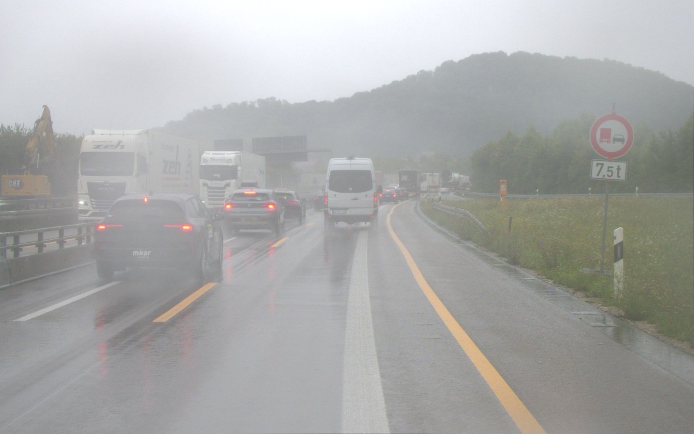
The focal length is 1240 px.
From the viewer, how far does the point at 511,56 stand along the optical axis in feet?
67.1

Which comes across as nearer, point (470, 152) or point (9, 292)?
point (9, 292)

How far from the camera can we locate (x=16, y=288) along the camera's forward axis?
60.8ft

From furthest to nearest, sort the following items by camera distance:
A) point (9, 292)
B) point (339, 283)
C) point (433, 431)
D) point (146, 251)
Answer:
point (339, 283) > point (146, 251) > point (9, 292) > point (433, 431)

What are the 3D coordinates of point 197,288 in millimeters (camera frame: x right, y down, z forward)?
(-2292, 1175, 19255)

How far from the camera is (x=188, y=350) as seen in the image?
1926cm

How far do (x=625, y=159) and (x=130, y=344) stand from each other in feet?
28.0

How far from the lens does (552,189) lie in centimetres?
2055

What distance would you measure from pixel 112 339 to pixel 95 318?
0.42m

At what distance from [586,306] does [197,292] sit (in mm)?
6398

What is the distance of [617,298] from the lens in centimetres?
1785

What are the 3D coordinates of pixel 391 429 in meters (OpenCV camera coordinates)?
(0.30, 1.38, 7.95)

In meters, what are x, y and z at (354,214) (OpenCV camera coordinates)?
(0.36, 0.07, 44.13)

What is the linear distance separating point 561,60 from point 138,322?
8.05 meters

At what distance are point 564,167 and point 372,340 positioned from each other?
876 cm

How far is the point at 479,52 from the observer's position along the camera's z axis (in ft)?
67.2

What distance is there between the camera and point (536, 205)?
2057 cm

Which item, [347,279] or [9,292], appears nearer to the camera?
[9,292]

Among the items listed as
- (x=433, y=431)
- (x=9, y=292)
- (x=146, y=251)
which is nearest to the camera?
(x=433, y=431)

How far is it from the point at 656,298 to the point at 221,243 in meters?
6.78

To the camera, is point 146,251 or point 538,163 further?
point 538,163

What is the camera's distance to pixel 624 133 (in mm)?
20315

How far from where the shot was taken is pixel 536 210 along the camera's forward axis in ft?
67.5
